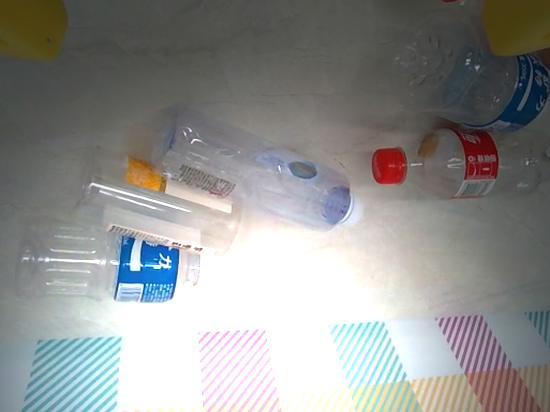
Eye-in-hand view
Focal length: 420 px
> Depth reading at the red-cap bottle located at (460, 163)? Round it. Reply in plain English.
In this image, the depth of the red-cap bottle located at (460, 163) is roughly 33 centimeters.
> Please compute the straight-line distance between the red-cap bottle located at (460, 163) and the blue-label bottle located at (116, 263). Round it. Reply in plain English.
The straight-line distance between the red-cap bottle located at (460, 163) and the blue-label bottle located at (116, 263) is 28 centimeters.
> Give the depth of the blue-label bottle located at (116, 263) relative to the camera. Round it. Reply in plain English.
Along the camera's viewing axis, the blue-label bottle located at (116, 263) is 33 centimeters out.
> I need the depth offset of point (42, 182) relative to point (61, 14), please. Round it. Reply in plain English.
Point (42, 182) is more remote from the camera than point (61, 14) by 24 centimeters.
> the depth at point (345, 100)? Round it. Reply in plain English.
Point (345, 100) sits 33 centimeters from the camera.
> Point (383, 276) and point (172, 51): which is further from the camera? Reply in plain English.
Looking at point (383, 276) and point (172, 51), the one further back is point (383, 276).
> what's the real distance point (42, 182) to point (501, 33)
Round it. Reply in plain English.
The Euclidean distance from point (42, 182) to point (501, 33) measures 34 centimeters.
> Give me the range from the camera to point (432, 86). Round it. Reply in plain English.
In this image, the depth of point (432, 86) is roughly 27 centimeters.
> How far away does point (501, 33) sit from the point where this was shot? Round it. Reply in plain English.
From where the picture was taken, point (501, 33) is about 9 centimeters away.
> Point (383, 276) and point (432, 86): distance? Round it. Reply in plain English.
The estimated distance from point (432, 86) to point (383, 276) is 29 centimeters.
